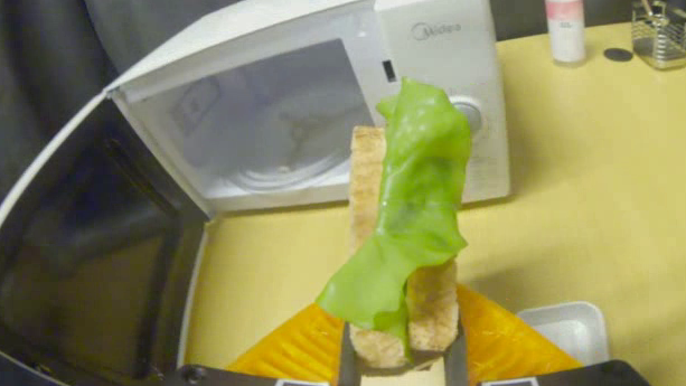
Prompt: How far is the yellow wooden tabletop at (x=667, y=197) from me, looking through this camera? Roughly is fine.
Response: 256 mm.

Prompt: How far would I have to move to get from the yellow wooden tabletop at (x=667, y=197) to the point at (x=250, y=209) in a straight line? Roughly is fine.
Response: 526 mm.

Prompt: Is the point at (x=589, y=3) or is the point at (x=604, y=208) the farther one from the camera?
Response: The point at (x=589, y=3).

Prompt: The point at (x=581, y=167) or the point at (x=213, y=282): which one is nearer the camera?
Response: The point at (x=581, y=167).

